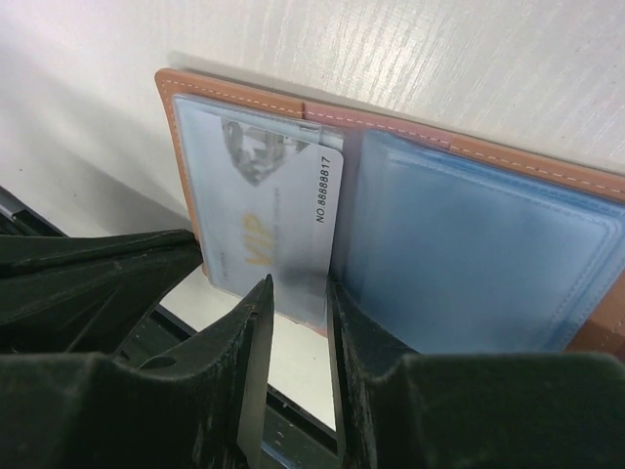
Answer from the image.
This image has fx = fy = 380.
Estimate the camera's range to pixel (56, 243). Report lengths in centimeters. 15.5
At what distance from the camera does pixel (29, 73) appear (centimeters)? 18.4
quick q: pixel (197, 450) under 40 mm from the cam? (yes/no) No
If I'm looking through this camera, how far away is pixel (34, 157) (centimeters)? 23.1
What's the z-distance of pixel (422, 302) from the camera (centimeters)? 12.3
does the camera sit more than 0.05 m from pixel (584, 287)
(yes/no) Yes
